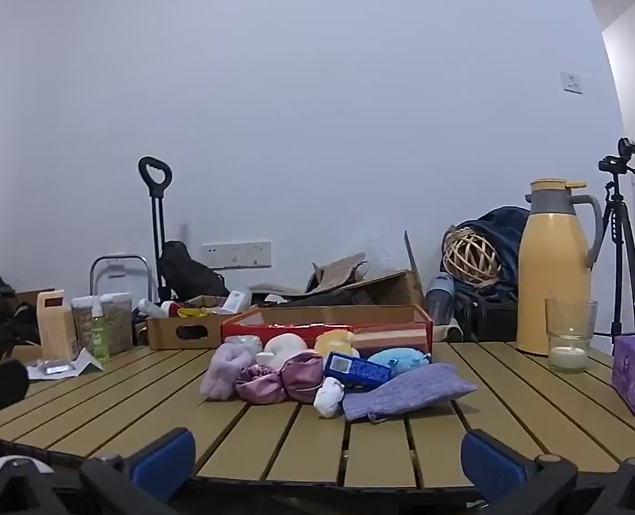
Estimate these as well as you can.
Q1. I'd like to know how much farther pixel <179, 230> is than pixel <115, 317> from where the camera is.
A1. 66.5 cm

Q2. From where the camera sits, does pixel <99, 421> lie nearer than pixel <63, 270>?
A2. yep

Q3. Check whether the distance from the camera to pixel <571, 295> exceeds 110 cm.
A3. nope

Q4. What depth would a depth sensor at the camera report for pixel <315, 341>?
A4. 59.6 cm

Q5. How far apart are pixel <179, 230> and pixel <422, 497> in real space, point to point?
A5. 135.9 cm

